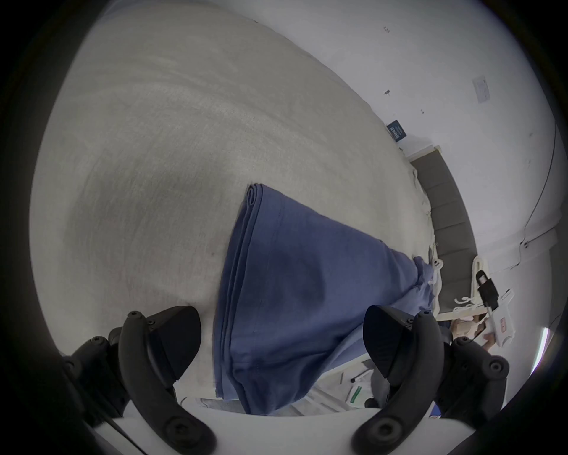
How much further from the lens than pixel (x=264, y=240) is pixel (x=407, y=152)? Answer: 941 millimeters
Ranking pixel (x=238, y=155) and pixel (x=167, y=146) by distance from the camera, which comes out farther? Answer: pixel (x=238, y=155)
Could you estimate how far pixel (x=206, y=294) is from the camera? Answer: 92 millimeters
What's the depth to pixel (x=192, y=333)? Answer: 70 millimeters
